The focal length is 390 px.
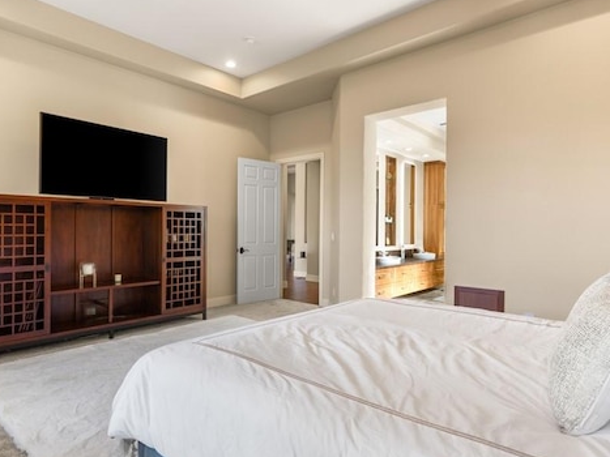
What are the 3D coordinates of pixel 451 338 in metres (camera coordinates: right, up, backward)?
(0.66, -0.50, -1.81)

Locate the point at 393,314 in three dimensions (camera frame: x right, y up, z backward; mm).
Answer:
(513, -502, -2322)

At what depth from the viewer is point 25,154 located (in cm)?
379

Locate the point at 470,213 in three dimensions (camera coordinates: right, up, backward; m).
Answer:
(1.63, 0.15, -3.97)

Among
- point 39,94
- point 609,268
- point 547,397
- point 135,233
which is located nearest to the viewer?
point 547,397

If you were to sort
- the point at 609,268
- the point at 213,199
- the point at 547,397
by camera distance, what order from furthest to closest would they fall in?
the point at 213,199 > the point at 609,268 > the point at 547,397

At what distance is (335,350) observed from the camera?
1611 mm

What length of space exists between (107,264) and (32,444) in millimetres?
2705

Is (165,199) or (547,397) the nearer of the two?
(547,397)

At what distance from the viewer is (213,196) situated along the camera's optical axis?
5645mm

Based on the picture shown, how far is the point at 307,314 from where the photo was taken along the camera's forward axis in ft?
7.44

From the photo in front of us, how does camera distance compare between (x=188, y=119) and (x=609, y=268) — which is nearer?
(x=609, y=268)

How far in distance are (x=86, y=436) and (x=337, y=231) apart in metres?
3.66

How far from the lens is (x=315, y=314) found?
89.3 inches

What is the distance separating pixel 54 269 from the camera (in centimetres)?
390

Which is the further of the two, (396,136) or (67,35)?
(396,136)

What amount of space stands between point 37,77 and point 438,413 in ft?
15.5

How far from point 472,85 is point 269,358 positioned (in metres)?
3.61

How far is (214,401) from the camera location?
122cm

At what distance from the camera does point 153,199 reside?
4.67m

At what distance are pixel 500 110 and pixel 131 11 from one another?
3.80 metres

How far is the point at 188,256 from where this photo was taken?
4.75m

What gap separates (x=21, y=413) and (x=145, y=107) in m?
3.73
